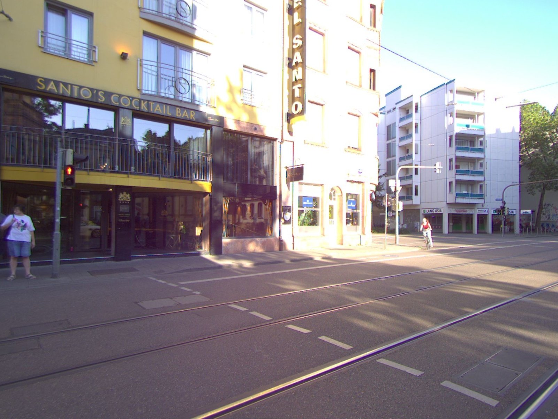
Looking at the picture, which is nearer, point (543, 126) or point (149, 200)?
point (149, 200)

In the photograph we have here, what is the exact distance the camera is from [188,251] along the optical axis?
12.9 m

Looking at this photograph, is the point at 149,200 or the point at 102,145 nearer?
the point at 102,145

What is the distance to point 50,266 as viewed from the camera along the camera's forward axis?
8.60 m

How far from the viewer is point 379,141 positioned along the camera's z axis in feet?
185

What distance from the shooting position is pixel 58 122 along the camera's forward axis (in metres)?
10.4

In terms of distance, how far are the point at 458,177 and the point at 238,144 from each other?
126 feet

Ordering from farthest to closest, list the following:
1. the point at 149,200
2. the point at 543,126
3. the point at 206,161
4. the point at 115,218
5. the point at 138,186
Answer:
the point at 543,126
the point at 149,200
the point at 206,161
the point at 138,186
the point at 115,218

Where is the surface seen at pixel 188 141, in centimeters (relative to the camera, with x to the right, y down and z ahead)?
(-352, -255, 1333)

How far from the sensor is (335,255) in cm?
1399

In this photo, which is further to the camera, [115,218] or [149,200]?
[149,200]

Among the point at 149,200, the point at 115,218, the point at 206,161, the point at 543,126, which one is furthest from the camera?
the point at 543,126

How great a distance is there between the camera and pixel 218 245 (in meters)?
13.5

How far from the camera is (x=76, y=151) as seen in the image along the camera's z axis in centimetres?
1082

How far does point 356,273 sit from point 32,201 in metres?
20.1

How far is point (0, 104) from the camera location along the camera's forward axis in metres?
9.59

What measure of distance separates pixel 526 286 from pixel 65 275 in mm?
11000

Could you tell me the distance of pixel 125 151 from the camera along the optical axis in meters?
10.9

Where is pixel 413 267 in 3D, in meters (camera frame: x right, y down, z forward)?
(4.03, 1.69, 10.38)

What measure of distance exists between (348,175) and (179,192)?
29.9ft

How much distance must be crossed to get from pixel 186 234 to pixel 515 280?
43.7ft

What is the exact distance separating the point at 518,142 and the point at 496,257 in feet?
163

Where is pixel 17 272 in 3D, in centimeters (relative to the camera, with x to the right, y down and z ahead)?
(-663, 154, 854)
